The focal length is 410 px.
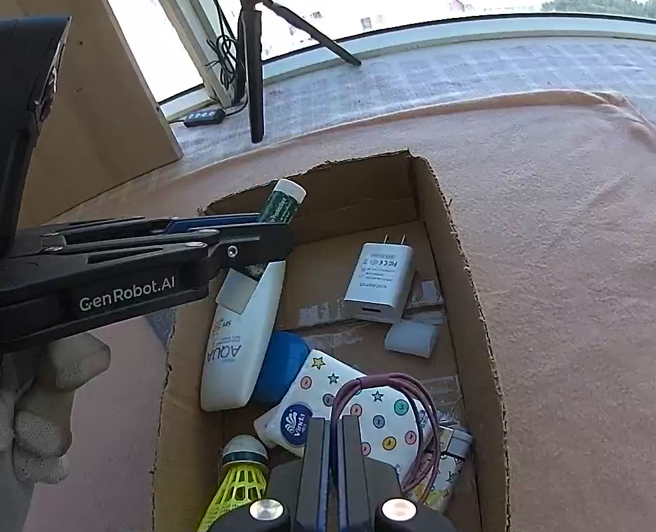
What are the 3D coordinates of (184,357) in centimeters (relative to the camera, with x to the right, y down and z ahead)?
(-8.9, 5.5, 23.9)

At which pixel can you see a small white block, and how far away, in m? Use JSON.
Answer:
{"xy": [410, 338], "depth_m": 0.244}

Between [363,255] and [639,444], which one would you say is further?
[363,255]

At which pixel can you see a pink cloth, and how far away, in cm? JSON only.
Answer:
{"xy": [628, 295], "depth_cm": 23.0}

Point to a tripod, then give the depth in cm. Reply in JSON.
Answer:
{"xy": [255, 29], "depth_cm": 41.2}

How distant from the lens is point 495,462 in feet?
0.511

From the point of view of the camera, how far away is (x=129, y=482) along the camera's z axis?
0.249 metres

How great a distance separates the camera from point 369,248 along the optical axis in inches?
10.78

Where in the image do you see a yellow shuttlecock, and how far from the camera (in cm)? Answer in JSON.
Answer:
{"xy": [237, 476], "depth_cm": 19.8}

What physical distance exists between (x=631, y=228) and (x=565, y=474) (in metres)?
0.200

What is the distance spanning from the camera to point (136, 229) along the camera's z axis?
0.183 meters

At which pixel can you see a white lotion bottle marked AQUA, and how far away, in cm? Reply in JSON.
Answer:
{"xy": [240, 341], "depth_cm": 24.2}

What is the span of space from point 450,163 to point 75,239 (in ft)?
0.997

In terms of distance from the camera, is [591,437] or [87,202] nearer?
[591,437]

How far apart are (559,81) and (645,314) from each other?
1.075 feet

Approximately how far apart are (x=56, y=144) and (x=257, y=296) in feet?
1.454

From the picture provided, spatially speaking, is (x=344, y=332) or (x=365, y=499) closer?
(x=365, y=499)

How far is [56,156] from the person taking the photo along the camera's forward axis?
0.484 metres

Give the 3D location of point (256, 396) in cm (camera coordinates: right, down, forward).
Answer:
(-4.5, 8.1, 24.3)

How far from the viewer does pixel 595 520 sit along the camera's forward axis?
0.157m

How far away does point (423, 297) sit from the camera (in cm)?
26.8

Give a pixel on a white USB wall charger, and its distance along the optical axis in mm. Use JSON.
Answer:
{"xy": [380, 280], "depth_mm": 255}

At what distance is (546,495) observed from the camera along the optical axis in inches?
6.93
